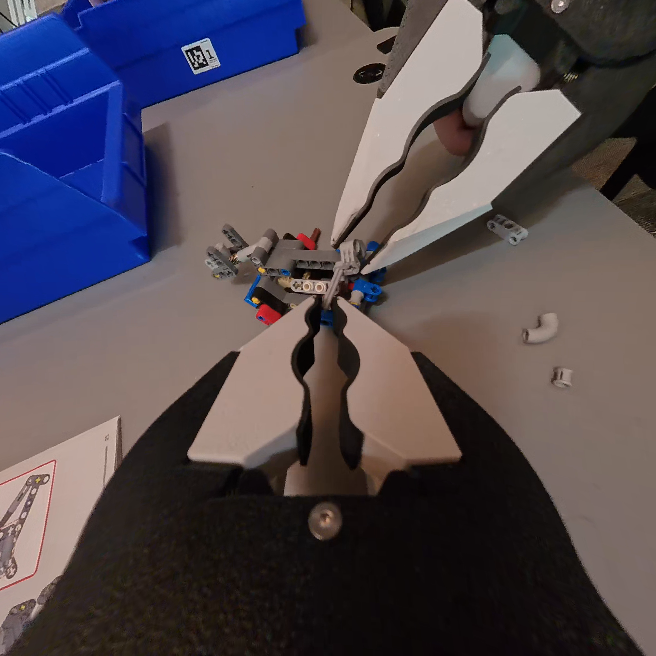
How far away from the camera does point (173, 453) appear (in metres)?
0.065

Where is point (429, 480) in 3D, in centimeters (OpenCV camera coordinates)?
(2.2, 3.3, 6.0)

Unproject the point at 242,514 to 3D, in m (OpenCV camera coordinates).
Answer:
(-0.015, 0.034, 0.050)

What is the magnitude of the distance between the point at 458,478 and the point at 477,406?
2.4cm

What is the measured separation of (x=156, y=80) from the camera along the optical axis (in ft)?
1.301

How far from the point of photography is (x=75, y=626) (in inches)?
1.54

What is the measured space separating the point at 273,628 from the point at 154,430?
5.0 centimetres

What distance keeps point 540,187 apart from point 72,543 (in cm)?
35.3

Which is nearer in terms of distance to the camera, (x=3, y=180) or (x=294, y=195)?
(x=3, y=180)

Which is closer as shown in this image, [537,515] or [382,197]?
[537,515]

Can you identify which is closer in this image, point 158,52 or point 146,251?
point 146,251

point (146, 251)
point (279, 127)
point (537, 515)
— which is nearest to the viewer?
point (537, 515)

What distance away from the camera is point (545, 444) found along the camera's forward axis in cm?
13.0

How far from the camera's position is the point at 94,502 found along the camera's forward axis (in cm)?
15.7

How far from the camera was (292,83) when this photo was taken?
31.0 centimetres

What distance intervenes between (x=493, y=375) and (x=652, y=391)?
6.6 cm

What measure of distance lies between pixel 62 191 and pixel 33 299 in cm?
12.1

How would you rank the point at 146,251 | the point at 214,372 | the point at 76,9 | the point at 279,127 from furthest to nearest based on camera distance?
the point at 76,9 → the point at 279,127 → the point at 146,251 → the point at 214,372

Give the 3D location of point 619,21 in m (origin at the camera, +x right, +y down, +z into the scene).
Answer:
(0.099, -0.104, 0.094)

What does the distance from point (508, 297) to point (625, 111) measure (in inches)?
3.38

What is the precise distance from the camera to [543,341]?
14.8 centimetres

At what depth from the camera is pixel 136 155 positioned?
9.70 inches

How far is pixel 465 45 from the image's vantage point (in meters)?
0.108
